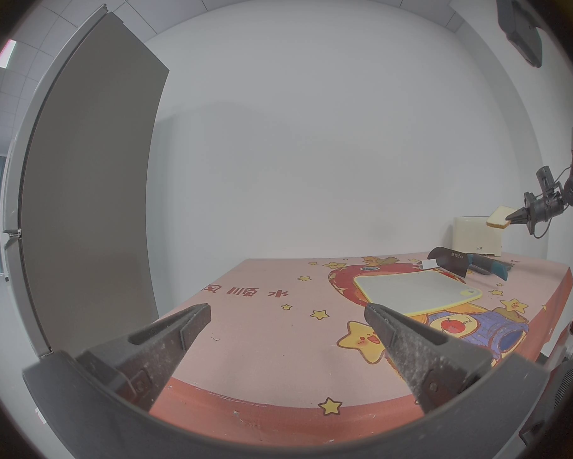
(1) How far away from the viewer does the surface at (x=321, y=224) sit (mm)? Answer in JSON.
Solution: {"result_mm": 661}
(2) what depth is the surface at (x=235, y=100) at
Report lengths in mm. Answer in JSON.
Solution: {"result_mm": 651}
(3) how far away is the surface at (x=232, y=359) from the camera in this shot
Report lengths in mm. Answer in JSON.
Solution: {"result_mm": 156}
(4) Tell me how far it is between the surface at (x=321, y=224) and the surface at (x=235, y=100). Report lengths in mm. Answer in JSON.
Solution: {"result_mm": 711}
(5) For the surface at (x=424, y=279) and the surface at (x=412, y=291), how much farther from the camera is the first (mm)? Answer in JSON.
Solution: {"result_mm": 48}
